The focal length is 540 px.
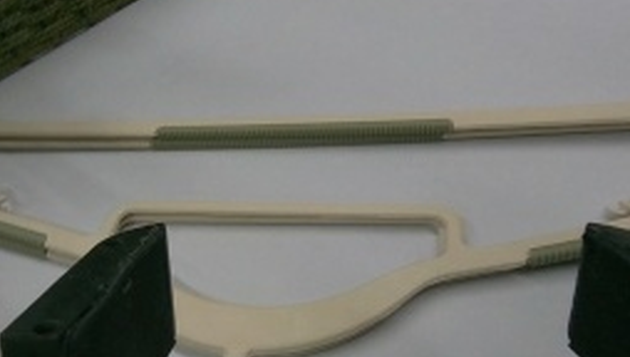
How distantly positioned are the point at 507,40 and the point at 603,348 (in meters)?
0.248

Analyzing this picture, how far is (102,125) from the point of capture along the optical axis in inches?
11.63

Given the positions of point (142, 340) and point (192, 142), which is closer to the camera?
point (142, 340)

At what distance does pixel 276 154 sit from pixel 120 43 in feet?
0.564

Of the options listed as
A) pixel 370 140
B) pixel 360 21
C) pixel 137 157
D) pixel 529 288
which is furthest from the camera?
pixel 360 21

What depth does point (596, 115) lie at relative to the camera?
24.1cm

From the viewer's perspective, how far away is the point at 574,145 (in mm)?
239

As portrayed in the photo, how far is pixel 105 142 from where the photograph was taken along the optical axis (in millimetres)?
290

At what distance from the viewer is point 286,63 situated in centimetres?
32.2

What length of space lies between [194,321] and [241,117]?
0.124 meters

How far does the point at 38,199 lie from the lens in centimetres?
26.9

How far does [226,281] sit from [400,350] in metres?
0.075

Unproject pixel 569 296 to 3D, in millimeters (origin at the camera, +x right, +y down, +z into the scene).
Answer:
(90, 42, 187)

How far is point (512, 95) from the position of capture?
0.270 metres

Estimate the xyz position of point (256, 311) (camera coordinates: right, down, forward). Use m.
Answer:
(-0.022, 0.050, 0.199)

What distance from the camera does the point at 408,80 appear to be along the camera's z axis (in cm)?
29.2

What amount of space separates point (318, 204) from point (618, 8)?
0.215 m

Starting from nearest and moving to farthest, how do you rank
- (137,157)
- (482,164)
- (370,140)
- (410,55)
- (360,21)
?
(482,164) < (370,140) < (137,157) < (410,55) < (360,21)

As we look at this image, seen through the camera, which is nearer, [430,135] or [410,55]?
[430,135]

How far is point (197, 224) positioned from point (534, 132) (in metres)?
0.158

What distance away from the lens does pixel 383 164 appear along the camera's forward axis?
24.9cm

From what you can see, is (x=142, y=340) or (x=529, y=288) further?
(x=529, y=288)

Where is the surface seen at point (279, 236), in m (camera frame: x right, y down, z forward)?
(-0.015, 0.025, 0.228)
